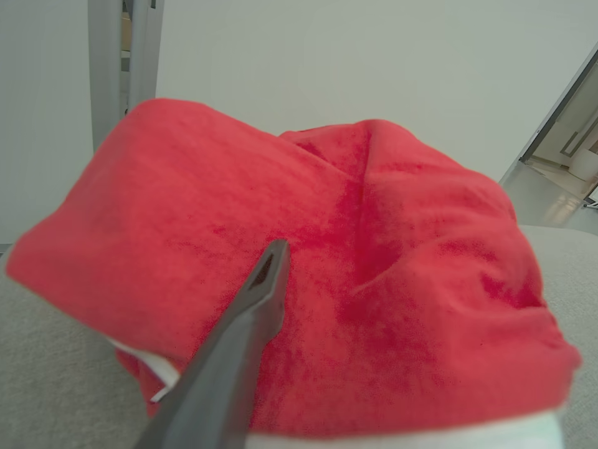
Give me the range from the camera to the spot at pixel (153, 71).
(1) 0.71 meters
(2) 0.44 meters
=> 2
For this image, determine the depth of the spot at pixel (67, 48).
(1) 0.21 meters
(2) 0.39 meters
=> 2
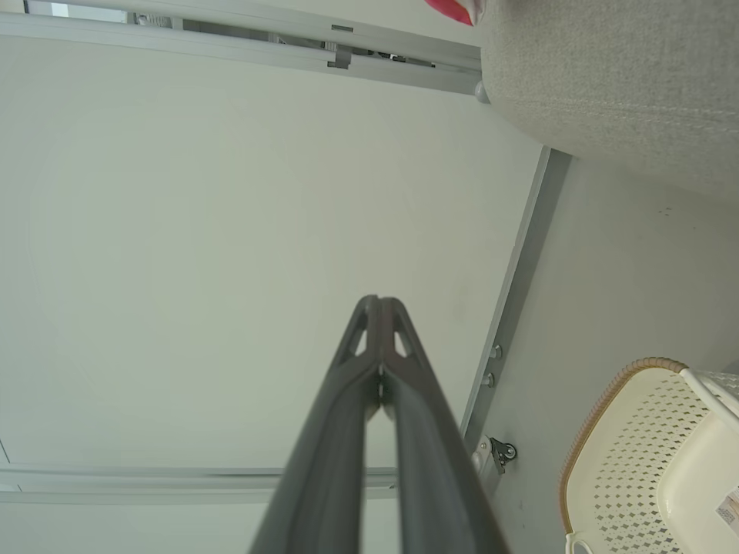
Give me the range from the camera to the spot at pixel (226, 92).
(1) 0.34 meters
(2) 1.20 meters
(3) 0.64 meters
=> 3
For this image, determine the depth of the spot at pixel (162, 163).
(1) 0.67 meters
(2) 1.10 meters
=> 1
